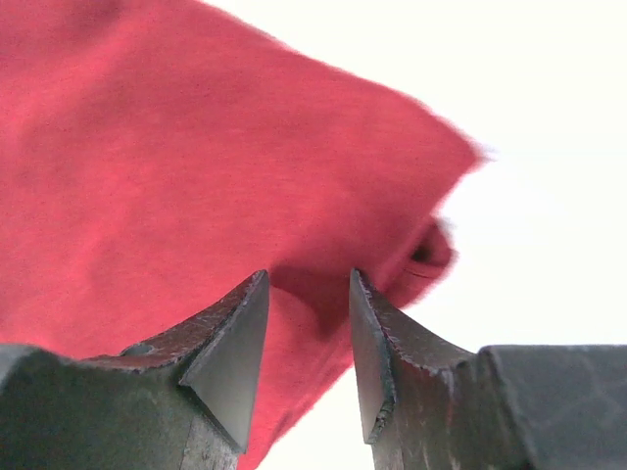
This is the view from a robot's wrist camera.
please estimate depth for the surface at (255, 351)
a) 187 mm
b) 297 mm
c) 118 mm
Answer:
c)
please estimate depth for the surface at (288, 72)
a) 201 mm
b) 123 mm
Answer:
b)
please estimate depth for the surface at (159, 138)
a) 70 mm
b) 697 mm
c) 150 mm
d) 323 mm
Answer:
c)
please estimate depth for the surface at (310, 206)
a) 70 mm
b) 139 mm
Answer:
b)
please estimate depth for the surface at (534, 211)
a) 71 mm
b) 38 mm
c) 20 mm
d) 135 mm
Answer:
d)
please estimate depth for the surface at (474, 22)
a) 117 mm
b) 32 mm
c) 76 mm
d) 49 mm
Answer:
a)
